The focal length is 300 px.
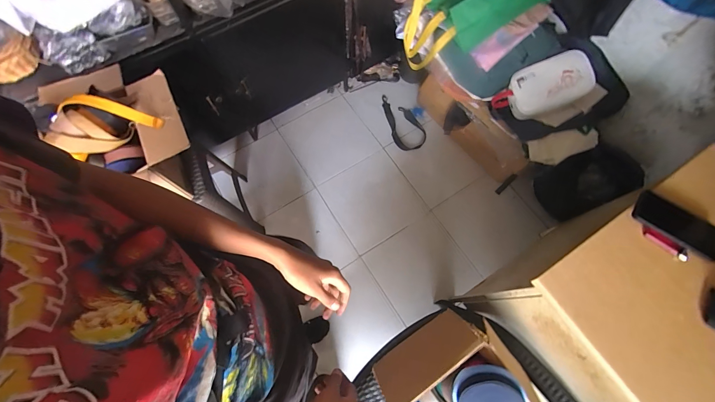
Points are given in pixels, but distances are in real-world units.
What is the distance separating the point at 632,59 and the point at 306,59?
4.417 feet

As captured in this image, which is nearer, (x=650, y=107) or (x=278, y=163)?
(x=650, y=107)

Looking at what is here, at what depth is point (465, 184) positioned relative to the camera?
148.6 centimetres

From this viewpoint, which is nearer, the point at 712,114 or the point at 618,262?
the point at 618,262

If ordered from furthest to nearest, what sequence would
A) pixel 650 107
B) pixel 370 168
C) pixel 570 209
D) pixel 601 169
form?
pixel 370 168 → pixel 570 209 → pixel 601 169 → pixel 650 107

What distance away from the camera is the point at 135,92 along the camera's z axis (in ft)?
2.67

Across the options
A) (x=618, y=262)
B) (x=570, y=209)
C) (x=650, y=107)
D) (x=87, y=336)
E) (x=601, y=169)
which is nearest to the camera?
(x=87, y=336)

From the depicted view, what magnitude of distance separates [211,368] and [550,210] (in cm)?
143.7

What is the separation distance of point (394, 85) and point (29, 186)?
162.2 centimetres

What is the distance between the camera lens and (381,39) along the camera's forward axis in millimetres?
1530

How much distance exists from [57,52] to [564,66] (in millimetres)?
1516

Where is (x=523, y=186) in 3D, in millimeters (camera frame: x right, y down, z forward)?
(762, -67, 1399)

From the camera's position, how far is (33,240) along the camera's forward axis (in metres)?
0.21

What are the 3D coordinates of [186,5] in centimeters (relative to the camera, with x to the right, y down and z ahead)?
(-50.7, -58.0, 90.3)

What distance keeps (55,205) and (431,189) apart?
144.0 cm

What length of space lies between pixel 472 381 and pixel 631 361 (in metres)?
0.29

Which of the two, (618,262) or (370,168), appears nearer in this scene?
(618,262)

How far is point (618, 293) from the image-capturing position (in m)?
0.61

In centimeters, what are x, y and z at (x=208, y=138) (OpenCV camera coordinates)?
(-69.4, -29.2, 141.7)

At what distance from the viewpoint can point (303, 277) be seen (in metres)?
0.44

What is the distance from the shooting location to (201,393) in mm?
293

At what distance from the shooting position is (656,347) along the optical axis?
1.896ft

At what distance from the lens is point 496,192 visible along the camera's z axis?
1.46m
